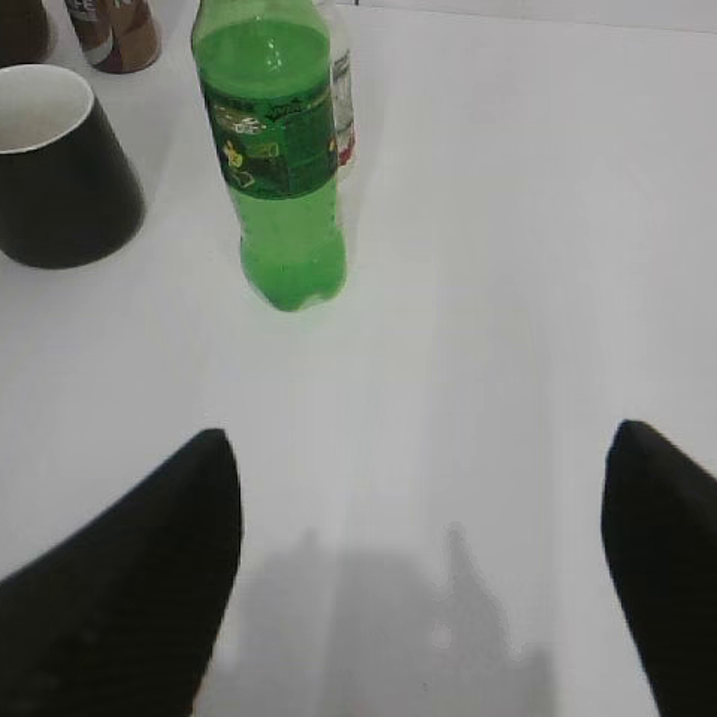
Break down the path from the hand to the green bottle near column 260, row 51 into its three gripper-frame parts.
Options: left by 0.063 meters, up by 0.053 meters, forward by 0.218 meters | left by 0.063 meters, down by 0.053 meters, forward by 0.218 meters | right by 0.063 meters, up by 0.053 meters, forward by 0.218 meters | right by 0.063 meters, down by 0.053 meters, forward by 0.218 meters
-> left by 0.063 meters, up by 0.053 meters, forward by 0.218 meters
